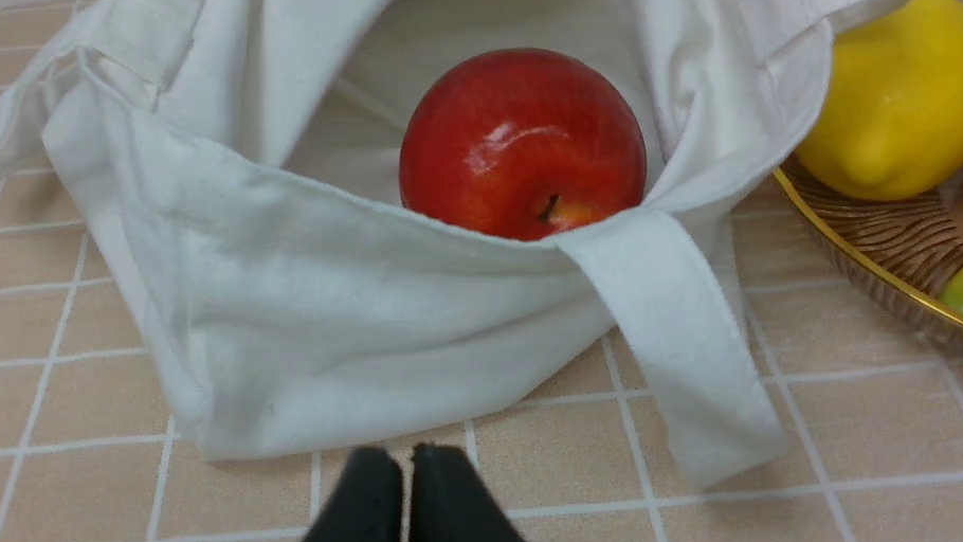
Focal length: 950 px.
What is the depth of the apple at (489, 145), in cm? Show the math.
Actual span ≈ 7.5 cm
Edge pixels: (402, 145), (642, 145)
Span in pixels = 642 - 402 = 240 px
Depth = focal length * actual span / span in pixels = 950 * 7.5 / 240 = 29.7 cm
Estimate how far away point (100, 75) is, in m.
0.260
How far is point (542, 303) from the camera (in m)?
0.242
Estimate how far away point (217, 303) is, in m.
0.234
